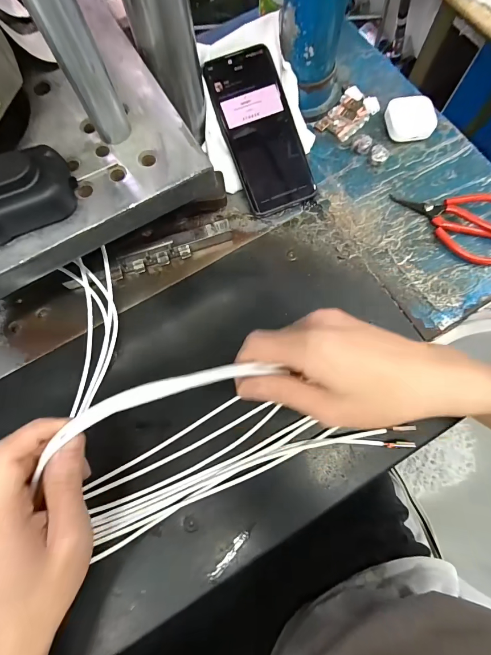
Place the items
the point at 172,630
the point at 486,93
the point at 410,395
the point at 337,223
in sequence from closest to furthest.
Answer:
the point at 410,395 < the point at 337,223 < the point at 172,630 < the point at 486,93

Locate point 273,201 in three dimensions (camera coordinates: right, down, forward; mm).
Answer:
(30, -135, 345)

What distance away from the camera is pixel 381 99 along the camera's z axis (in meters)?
0.378

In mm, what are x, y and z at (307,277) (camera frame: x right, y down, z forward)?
(64, -51, 332)

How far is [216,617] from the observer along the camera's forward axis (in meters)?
0.448

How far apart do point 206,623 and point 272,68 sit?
697 millimetres

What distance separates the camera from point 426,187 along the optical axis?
1.165ft

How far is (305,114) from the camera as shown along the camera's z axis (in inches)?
14.62

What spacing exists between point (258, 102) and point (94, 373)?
319 millimetres

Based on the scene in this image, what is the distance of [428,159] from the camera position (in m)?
0.363

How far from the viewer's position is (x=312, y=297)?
1.082 feet

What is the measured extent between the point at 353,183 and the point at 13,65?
1.012 ft

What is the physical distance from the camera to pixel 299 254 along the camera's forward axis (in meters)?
0.338

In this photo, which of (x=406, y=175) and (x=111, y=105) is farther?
(x=406, y=175)

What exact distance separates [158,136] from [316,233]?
0.183 meters

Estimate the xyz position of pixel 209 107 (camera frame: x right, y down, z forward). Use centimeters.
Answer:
(-3.6, -22.4, 32.8)

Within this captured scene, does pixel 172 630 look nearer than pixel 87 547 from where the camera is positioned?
No

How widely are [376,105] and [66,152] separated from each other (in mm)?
346

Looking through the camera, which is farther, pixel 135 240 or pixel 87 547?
pixel 135 240

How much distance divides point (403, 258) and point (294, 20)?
248 mm

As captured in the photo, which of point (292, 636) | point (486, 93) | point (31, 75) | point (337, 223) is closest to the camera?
point (31, 75)

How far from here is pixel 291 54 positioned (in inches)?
12.90

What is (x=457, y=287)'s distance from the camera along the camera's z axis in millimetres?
324
